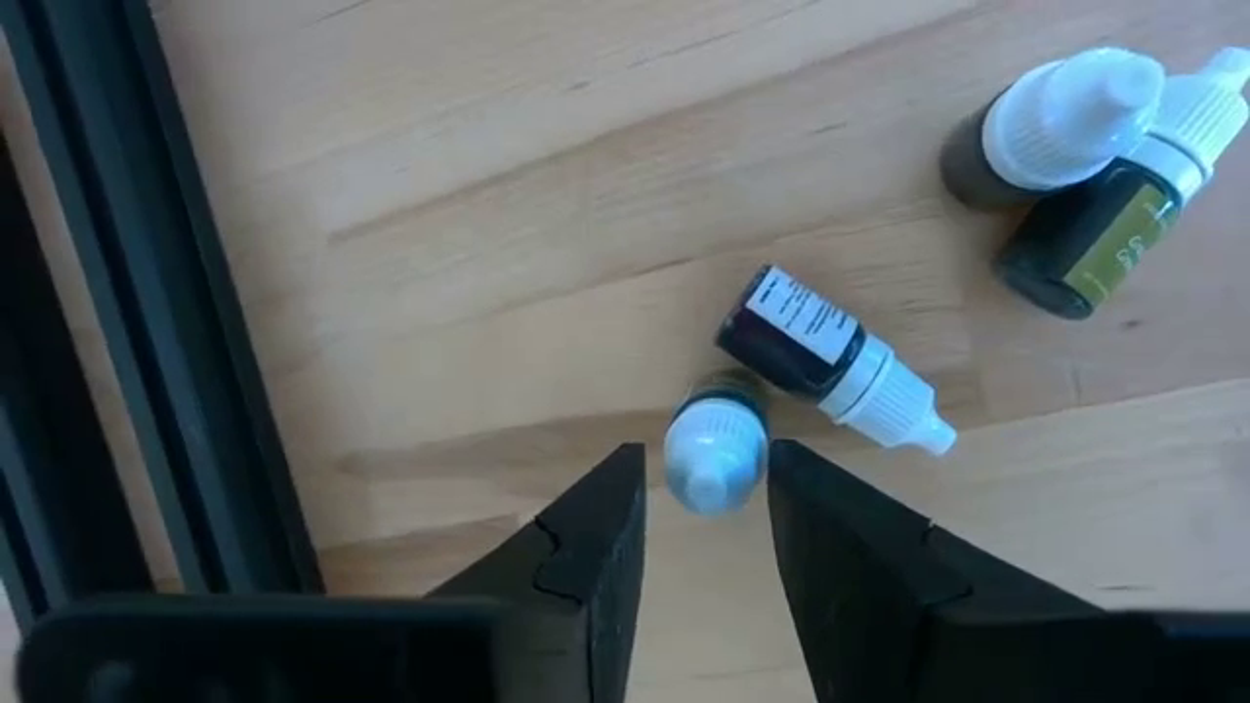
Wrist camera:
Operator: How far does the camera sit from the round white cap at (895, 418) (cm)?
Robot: 11.5 centimetres.
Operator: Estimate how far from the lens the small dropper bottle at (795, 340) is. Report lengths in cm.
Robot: 11.5 centimetres.
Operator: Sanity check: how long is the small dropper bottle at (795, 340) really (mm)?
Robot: 49 millimetres.
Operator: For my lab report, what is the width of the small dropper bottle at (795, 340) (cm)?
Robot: 1.6 centimetres.
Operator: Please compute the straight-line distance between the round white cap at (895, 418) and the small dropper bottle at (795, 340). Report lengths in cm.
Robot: 2.3 centimetres.
